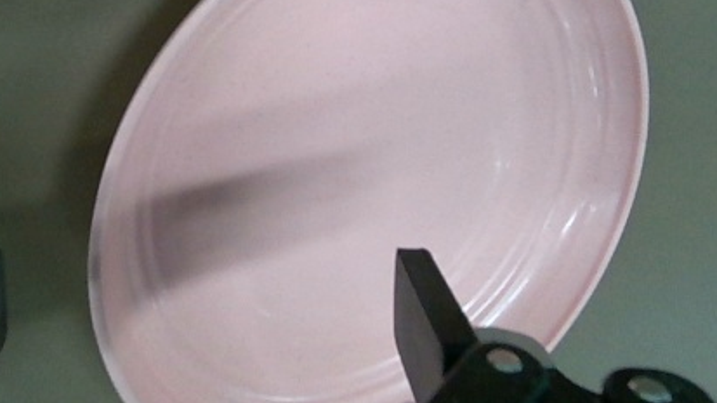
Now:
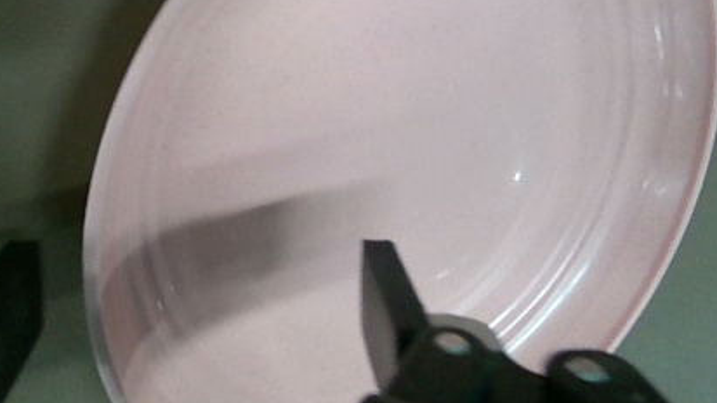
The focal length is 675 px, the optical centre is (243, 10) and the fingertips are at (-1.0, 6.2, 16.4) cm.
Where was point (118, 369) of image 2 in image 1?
[111, 325]
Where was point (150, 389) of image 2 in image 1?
[138, 343]
